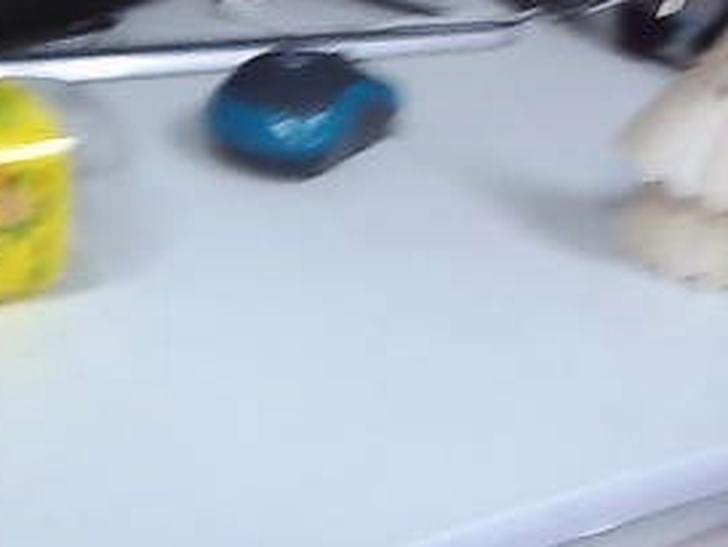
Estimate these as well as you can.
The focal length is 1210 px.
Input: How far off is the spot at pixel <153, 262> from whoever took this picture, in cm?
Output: Around 38.6 centimetres
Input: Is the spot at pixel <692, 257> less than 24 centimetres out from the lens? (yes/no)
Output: No
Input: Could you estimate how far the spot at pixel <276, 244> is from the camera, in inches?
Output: Around 16.2 inches
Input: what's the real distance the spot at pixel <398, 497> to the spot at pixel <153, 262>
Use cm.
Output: Around 12.8 centimetres
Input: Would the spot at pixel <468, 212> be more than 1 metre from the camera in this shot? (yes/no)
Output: No
